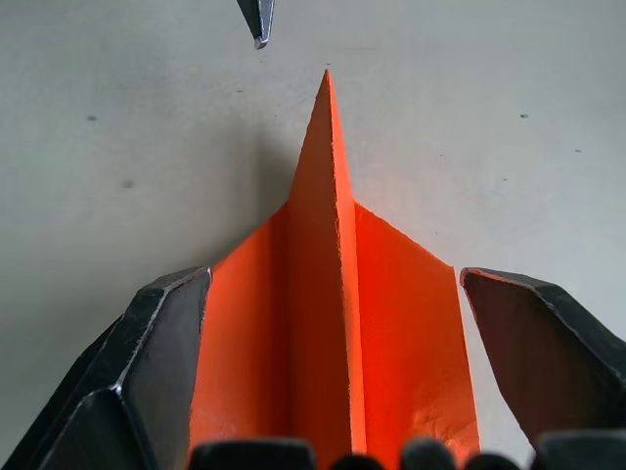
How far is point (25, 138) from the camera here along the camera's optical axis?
151 mm

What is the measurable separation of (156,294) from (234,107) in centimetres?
11.8

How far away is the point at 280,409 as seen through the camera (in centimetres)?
12.3

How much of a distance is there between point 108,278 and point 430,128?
0.498 feet

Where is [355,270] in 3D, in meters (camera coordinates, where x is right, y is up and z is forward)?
(0.014, -0.013, 0.132)

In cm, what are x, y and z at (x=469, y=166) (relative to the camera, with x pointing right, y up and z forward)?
(7.1, 3.0, 17.5)

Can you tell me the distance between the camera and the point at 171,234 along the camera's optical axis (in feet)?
0.486

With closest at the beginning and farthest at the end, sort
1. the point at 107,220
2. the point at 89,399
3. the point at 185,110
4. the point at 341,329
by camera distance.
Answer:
the point at 89,399 → the point at 341,329 → the point at 107,220 → the point at 185,110

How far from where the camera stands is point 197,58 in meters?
0.177

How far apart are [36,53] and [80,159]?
0.056 metres

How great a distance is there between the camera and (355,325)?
12.0 cm

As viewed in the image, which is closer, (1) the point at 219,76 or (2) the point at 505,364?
(2) the point at 505,364

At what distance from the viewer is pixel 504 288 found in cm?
8.4

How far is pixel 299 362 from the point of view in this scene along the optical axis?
12.5 cm

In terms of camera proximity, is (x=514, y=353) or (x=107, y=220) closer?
(x=514, y=353)

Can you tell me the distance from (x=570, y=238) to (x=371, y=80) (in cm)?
11.6

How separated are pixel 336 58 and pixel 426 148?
0.208 feet

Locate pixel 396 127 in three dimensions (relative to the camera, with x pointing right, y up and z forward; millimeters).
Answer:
(39, 49, 179)

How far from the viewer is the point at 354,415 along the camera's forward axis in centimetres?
10.2

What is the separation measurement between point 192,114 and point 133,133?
0.084 feet

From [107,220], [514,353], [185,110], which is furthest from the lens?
[185,110]

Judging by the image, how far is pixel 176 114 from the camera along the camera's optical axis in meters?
0.166

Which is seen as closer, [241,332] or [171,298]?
[171,298]
